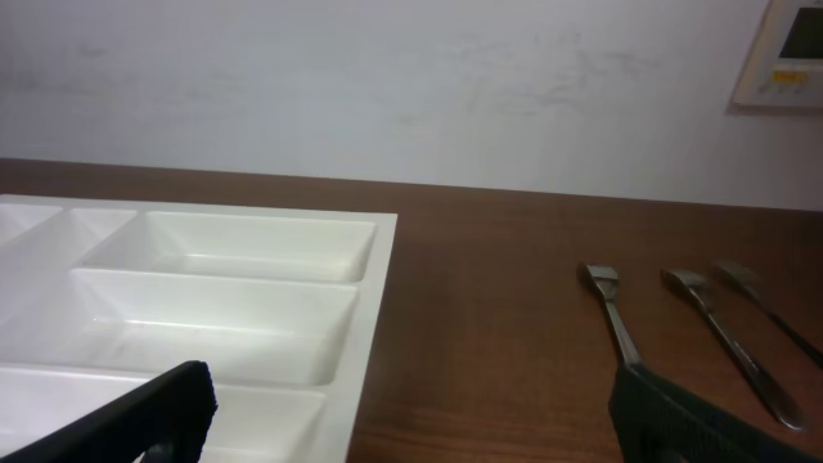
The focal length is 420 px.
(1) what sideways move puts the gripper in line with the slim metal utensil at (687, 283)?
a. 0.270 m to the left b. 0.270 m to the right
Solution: b
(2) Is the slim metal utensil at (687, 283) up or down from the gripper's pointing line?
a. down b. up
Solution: a
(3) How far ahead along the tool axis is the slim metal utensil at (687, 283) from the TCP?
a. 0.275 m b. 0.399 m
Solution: a
